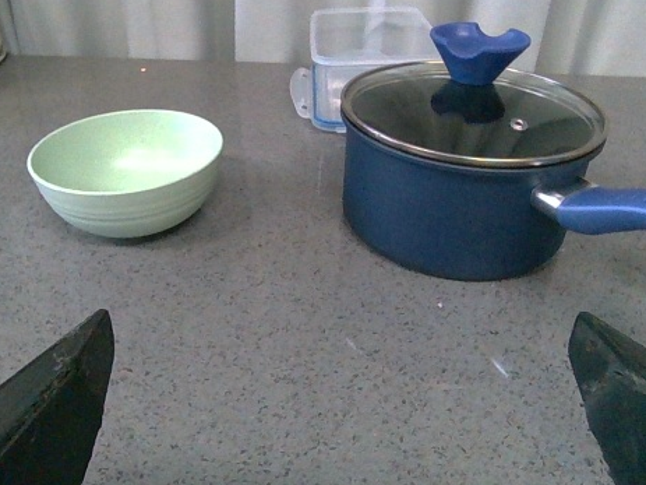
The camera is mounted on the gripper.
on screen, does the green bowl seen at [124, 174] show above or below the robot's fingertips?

Above.

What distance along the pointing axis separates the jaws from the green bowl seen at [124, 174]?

0.316 m.

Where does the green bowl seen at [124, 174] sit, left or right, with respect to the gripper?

Left.

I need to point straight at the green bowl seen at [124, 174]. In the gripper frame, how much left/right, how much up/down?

0.136 m left, then 0.132 m down.

